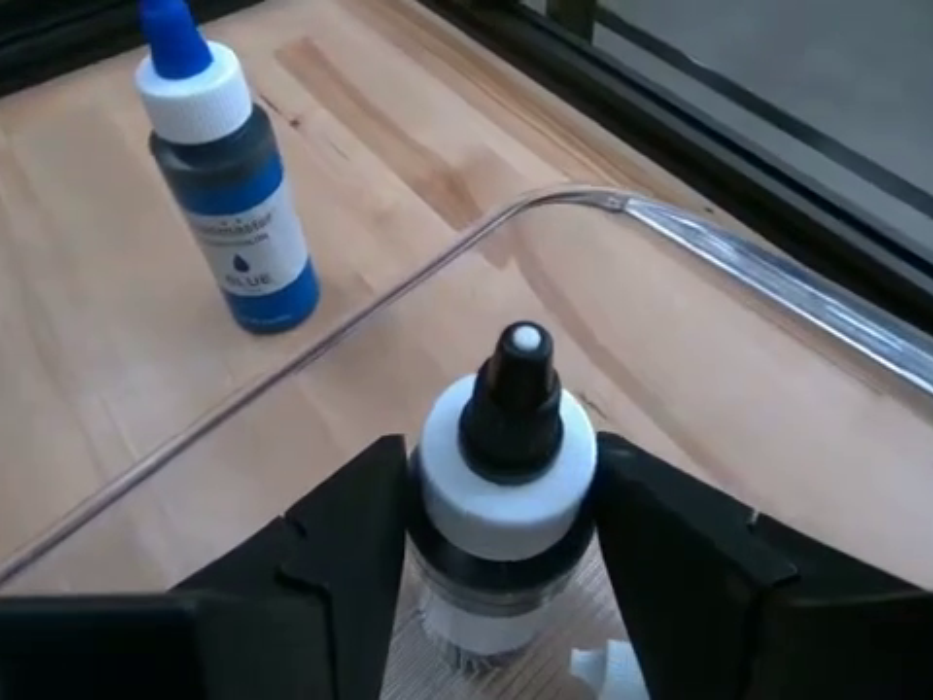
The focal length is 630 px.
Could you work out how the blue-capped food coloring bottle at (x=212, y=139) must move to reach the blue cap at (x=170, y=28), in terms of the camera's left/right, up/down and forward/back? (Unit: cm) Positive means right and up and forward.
(-0.6, 2.3, -1.4)
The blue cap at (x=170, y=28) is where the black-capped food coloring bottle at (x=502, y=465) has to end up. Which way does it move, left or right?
left
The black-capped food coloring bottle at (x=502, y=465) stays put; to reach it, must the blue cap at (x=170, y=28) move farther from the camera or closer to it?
closer
